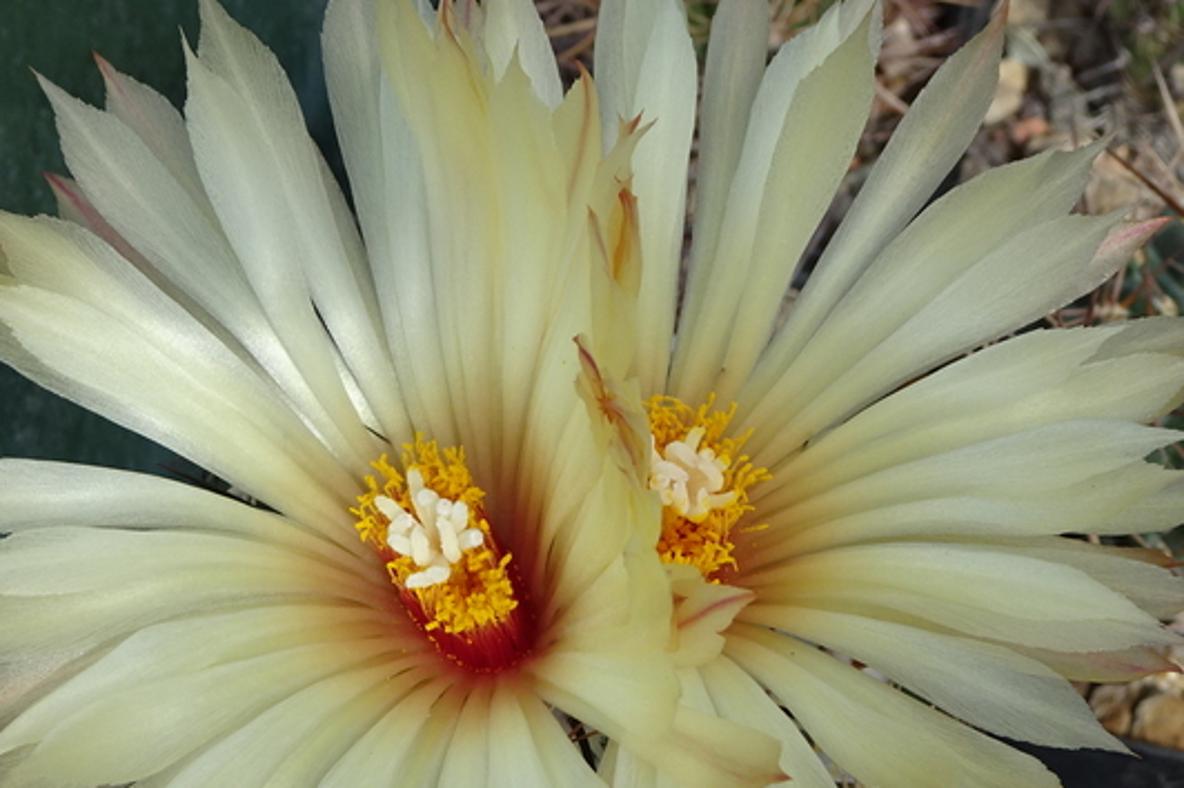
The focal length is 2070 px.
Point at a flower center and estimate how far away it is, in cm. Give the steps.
Pixel: (444, 555)
Edge pixels: (388, 457), (501, 668)
Apparent size = sqrt((501 - 388)^2 + (668 - 457)^2) = 239 px
Physical size: about 1.7 cm
Depth = focal length * physical size / apparent size = 2070 * 1.7 / 239 = 14.7 cm
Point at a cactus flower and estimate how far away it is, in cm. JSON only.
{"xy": [873, 430], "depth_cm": 14.6}
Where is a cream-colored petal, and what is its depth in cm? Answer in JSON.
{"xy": [63, 497], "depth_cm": 14.0}
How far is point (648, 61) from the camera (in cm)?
14.6
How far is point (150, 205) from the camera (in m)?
0.146
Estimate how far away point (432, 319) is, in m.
0.153
